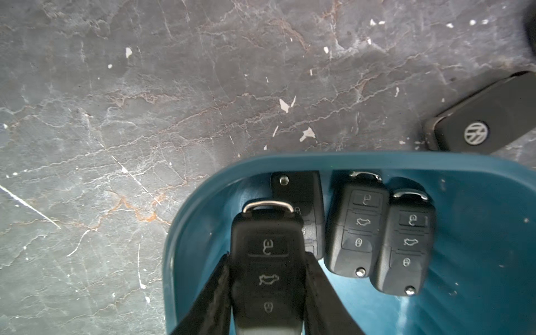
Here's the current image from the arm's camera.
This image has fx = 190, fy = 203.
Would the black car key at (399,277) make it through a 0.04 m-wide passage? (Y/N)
Y
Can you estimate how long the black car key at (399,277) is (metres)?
0.065 m
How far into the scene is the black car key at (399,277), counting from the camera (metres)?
0.120 m
